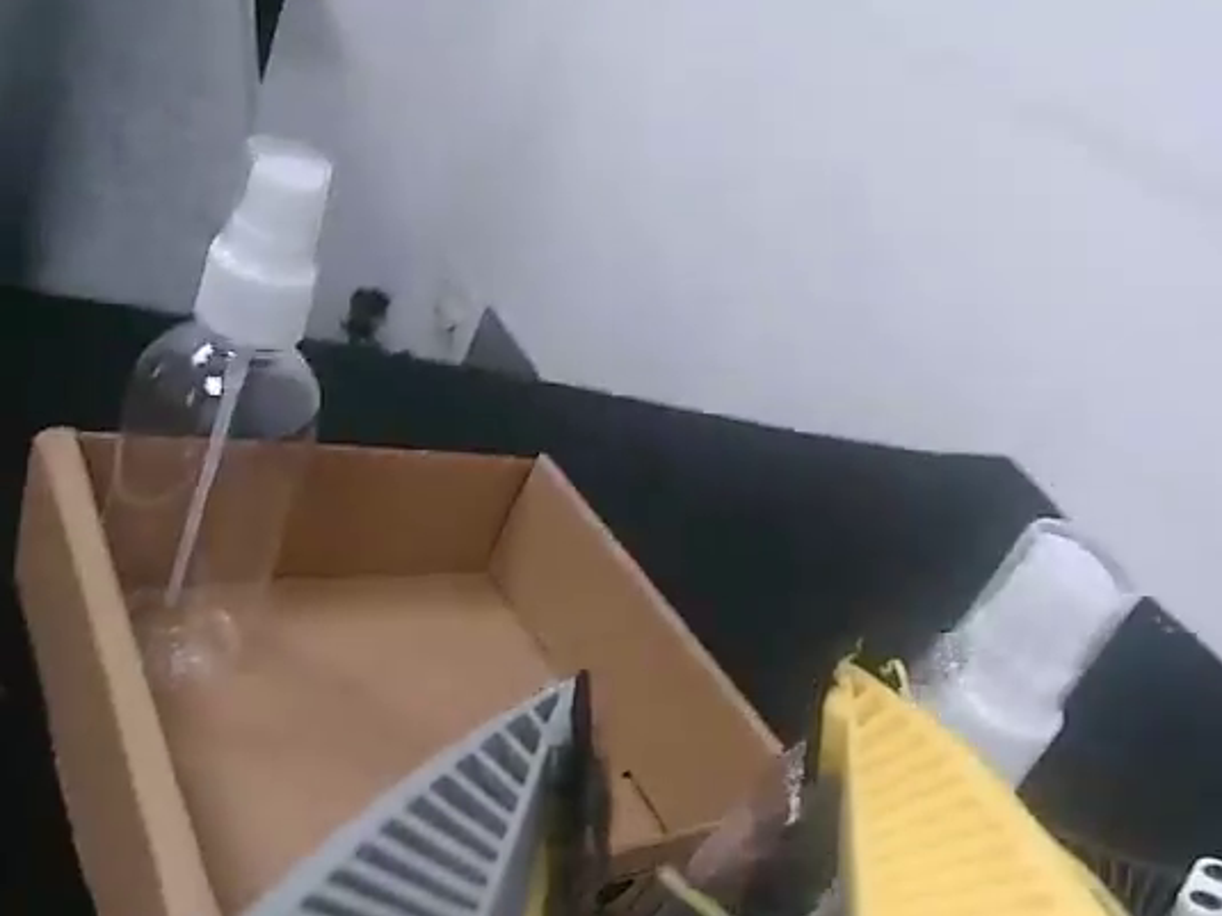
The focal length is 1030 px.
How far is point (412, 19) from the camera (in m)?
1.440
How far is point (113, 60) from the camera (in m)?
0.435
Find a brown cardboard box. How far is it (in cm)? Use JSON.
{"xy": [451, 581], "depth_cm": 36.3}
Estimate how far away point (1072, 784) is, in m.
0.448
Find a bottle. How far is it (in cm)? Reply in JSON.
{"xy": [222, 403], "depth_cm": 24.4}
